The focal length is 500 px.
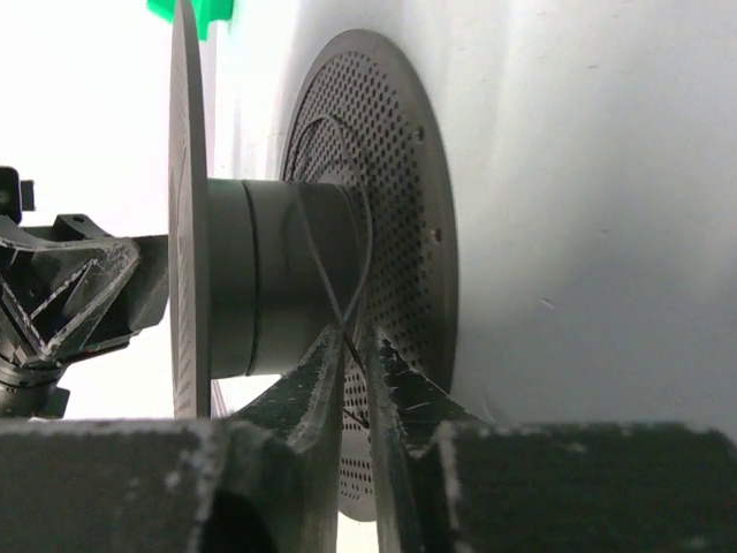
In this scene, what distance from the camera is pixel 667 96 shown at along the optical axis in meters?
0.076

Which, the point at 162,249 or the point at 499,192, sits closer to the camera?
the point at 499,192

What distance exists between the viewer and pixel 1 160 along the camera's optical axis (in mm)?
608

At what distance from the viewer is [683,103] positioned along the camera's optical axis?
0.074 m

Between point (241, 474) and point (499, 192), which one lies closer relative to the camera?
point (241, 474)

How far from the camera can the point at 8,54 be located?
0.586 m

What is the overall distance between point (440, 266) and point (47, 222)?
68.3 cm

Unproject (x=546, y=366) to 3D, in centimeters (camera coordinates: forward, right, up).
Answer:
(9.9, 3.5, -1.8)

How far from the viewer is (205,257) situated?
0.358 feet

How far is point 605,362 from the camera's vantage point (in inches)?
3.39

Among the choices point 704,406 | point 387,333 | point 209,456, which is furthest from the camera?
point 387,333

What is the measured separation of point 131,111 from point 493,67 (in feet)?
2.162

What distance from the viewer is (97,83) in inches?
24.71

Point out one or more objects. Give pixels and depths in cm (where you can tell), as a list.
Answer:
- thin black cable [325,277]
- hub [267,277]: 16.8 cm

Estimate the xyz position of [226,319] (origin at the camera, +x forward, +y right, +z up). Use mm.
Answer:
(164, -48, -14)

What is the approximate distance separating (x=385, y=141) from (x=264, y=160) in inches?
8.19

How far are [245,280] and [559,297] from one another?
0.103 metres

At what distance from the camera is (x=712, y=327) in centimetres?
7.0
